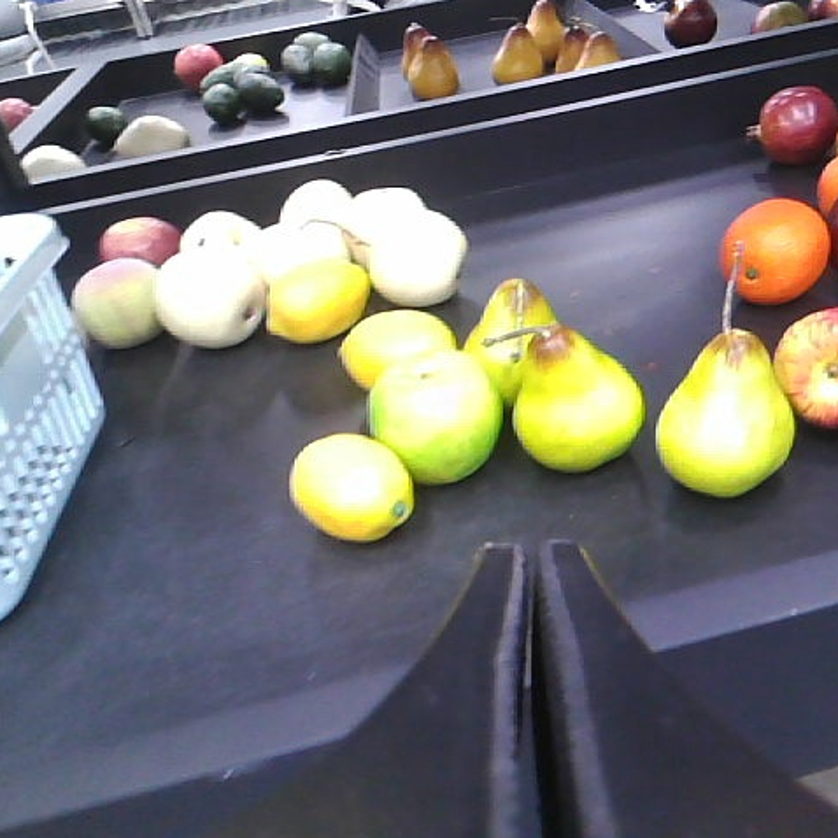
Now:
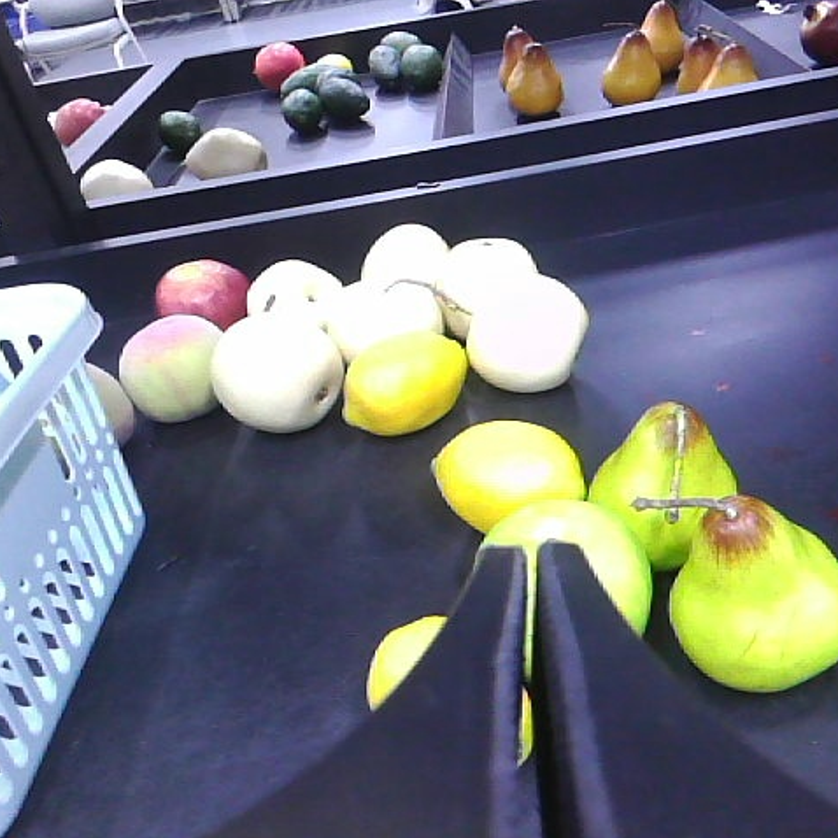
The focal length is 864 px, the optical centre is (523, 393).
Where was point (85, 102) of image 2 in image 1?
[14, 102]
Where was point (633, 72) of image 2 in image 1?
[519, 60]
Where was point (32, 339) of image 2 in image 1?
[7, 260]
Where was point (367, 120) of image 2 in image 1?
[282, 110]
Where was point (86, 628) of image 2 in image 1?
[66, 478]
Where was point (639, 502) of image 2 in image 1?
[486, 341]
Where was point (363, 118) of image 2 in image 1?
[279, 109]
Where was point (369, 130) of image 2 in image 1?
[284, 119]
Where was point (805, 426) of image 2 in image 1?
[634, 314]
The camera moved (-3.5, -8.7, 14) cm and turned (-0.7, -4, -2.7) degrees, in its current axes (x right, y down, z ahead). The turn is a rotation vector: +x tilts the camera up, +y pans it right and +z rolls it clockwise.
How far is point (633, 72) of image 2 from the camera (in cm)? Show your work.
In image 1: (519, 60)
Lens distortion: small
Corrected for the turn = (519, 60) rotated by (0.7, 4, 2.7) degrees = (596, 48)
Disparity in x = 596 - 633 = -37 px
Pixels from centre = 596 - 523 = 73 px
Depth = (focal length × move right - pixels from centre × move ahead) / disparity = (864 × (-3.5) - 73 × 14) / (-37) = (-3024 - 1022) / (-37) = -4046 / (-37) = 109.4 cm
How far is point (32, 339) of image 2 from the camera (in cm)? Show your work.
In image 1: (7, 260)
Lens distortion: small
Corrected for the turn = (7, 260) rotated by (0.7, 4, 2.7) degrees = (91, 232)
Disparity in y = 232 - 339 = -107 px
Pixels from centre = 232 - 393 = -161 px
Depth = (focal length × move down - pixels from centre × move ahead) / disparity = (864 × (-8.7) - (-161) × 14) / (-107) = (-7516.8 - (-2254)) / (-107) = -5262.8 / (-107) = 49.2 cm
